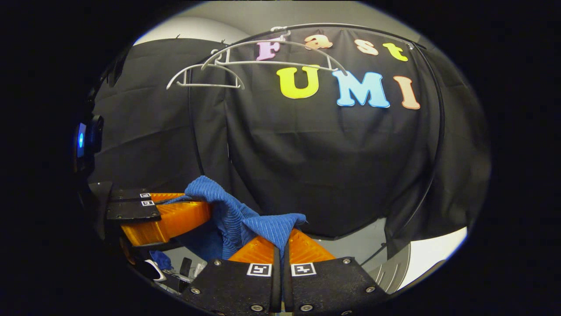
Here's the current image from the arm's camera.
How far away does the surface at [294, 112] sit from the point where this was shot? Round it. About 84 centimetres.
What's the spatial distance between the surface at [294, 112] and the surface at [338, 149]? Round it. About 38 centimetres.
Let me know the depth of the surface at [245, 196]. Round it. About 115 centimetres.
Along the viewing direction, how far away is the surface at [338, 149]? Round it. About 79 centimetres.
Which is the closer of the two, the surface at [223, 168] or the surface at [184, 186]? The surface at [184, 186].
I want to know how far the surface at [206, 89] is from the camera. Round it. About 83 centimetres.
